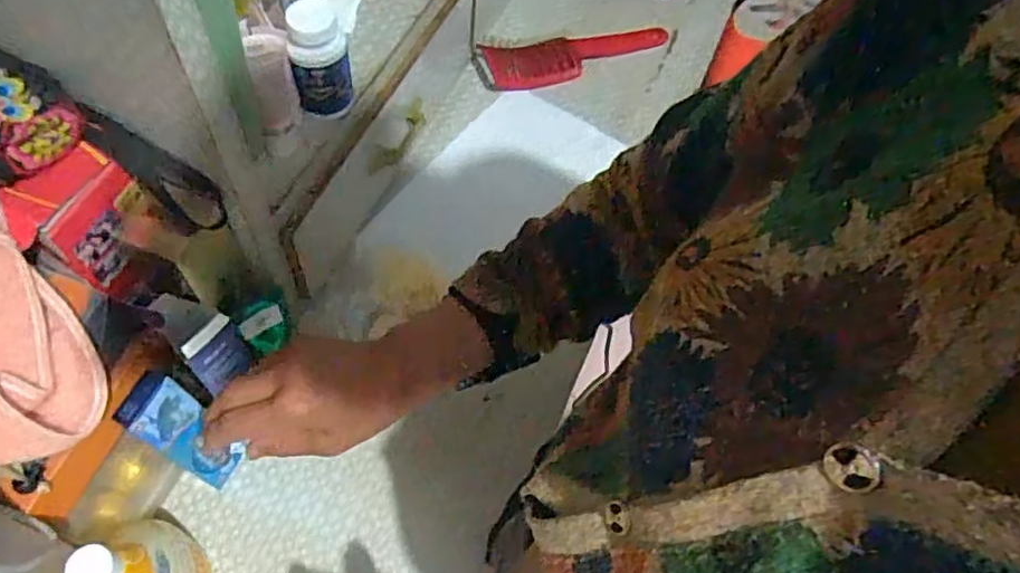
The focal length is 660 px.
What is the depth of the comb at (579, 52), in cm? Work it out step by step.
Edge pixels: (472, 59), (669, 40)
Actual size ≈ 25.1 cm
Size in pixels = √((669 - 472)² + (59 - 40)²) = 198 px
Depth = focal length · actual size / size in pixels = 660 · 25.1 / 198 = 83.7 cm
